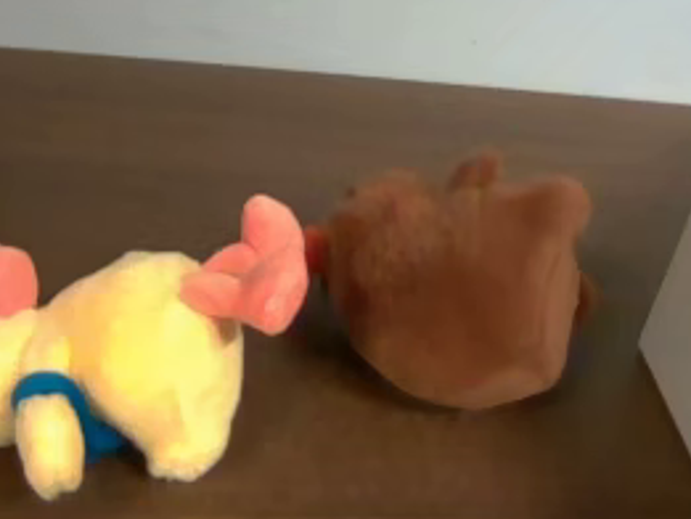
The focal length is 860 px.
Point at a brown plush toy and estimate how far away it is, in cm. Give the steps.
Pixel: (446, 260)
Edges: (337, 310), (576, 262)
Apparent size = √((576 − 337)² + (310 − 262)²) = 244 px
Actual size ≈ 9.5 cm
Distance from the camera = focal length × actual size ÷ apparent size = 860 × 9.5 ÷ 244 = 33.5 cm
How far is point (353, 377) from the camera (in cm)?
36.3
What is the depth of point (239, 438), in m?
0.33
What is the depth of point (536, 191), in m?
0.33
